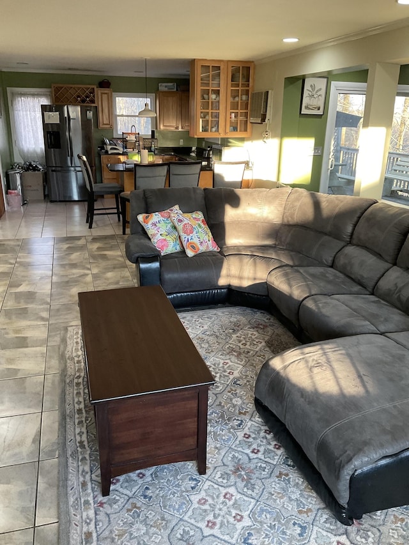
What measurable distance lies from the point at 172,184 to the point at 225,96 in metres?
1.82

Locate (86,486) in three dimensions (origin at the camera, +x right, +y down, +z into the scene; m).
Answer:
(-0.55, 1.00, 2.09)

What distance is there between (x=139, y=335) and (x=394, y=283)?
180 centimetres

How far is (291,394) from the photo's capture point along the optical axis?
2.18 metres

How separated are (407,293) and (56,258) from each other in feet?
12.9

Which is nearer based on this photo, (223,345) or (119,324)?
(119,324)

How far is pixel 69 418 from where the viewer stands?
2.54 metres

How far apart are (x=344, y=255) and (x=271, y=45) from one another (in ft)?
9.58

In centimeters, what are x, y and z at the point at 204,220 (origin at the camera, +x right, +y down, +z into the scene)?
(0, -51, 435)

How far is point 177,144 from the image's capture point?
10055mm

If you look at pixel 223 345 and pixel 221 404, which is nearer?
pixel 221 404

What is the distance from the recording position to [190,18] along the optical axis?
3.81 meters

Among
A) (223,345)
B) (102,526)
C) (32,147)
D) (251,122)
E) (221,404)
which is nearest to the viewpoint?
(102,526)

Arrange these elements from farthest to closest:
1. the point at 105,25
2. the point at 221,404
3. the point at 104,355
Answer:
the point at 105,25, the point at 221,404, the point at 104,355

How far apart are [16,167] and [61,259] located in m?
4.61

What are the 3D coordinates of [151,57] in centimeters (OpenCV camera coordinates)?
(-78, -313, 656)

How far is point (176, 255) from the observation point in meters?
3.98

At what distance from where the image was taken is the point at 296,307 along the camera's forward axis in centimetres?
324

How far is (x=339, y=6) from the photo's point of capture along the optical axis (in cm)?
327

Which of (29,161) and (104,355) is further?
(29,161)

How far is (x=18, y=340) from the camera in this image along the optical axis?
11.2 ft

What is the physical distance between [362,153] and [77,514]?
388 cm

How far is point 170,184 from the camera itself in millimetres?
5914
